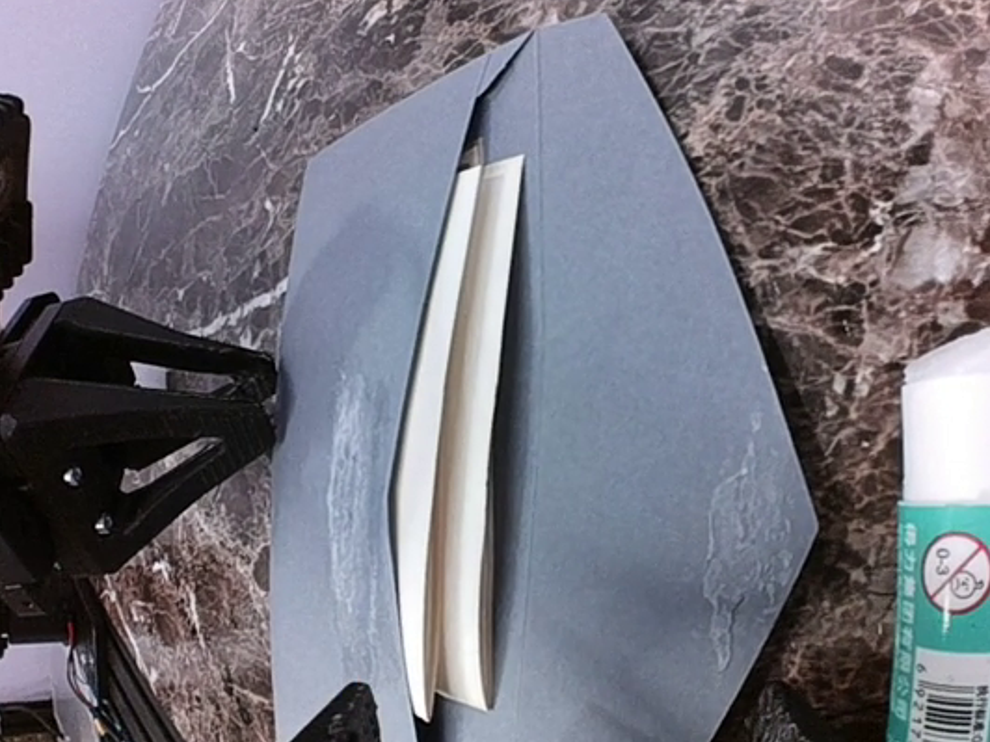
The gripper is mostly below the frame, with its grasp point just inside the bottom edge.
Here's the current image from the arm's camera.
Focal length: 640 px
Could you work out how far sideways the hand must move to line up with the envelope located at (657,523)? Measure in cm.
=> right by 1.6 centimetres
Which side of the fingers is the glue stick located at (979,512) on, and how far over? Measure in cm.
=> right by 4.8 centimetres
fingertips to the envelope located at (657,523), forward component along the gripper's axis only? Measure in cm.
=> 2.7 centimetres
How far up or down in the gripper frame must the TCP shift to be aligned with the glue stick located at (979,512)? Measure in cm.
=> up by 4.7 centimetres
